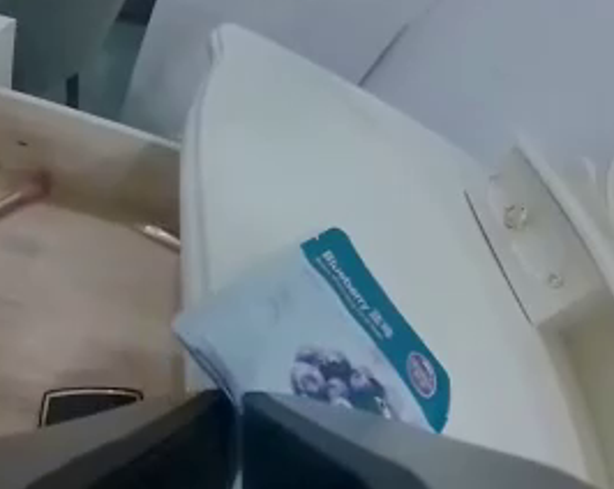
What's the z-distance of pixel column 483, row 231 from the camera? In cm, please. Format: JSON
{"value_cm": 35.6}

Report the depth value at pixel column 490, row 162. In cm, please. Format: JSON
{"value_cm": 54.9}

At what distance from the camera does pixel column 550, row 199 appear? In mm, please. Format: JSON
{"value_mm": 296}

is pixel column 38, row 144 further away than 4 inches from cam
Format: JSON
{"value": true}

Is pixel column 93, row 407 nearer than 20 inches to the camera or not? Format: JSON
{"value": true}

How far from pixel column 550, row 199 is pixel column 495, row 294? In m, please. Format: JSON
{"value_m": 0.100}

